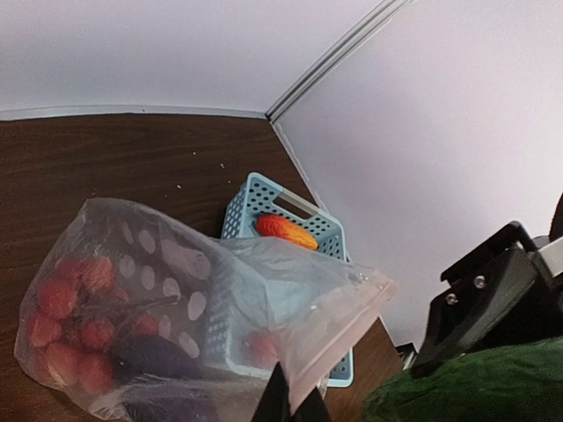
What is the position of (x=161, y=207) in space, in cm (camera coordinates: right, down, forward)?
(-18.7, -1.9, 40.7)

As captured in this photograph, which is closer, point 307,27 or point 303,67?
point 307,27

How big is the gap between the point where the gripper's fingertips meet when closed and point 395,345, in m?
0.69

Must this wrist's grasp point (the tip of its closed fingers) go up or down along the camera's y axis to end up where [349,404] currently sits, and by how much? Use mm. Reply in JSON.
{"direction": "down", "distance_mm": 280}

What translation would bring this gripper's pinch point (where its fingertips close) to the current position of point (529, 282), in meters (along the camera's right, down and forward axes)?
(0.110, -0.024, 0.011)

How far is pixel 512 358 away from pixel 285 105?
0.74 m

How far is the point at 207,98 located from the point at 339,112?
0.30m

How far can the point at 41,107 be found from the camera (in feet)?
1.06

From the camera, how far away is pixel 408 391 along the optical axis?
92 millimetres

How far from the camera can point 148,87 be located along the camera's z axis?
44.9 cm

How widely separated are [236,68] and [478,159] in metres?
0.52

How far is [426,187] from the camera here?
0.58m

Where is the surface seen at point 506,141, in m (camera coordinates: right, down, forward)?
(0.423, -0.153, 0.456)

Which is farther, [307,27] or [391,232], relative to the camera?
[391,232]

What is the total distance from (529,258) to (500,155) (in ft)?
1.59

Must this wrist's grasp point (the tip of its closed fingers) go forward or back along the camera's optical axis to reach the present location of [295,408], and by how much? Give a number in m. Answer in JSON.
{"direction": "back", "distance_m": 0.028}

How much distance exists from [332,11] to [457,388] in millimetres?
635

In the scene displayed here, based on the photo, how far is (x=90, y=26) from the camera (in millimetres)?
277

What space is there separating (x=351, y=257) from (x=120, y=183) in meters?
0.54

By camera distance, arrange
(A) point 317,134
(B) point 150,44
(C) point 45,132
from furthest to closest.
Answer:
(A) point 317,134
(B) point 150,44
(C) point 45,132

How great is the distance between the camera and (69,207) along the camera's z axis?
12.09 inches

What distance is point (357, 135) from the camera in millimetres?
648

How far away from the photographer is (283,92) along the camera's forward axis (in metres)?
0.70

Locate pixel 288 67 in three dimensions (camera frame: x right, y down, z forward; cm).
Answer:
(-0.2, -34.8, 61.4)

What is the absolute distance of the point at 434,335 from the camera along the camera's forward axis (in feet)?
0.41

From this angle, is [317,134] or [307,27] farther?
[317,134]

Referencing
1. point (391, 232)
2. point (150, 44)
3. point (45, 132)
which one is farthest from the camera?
point (391, 232)
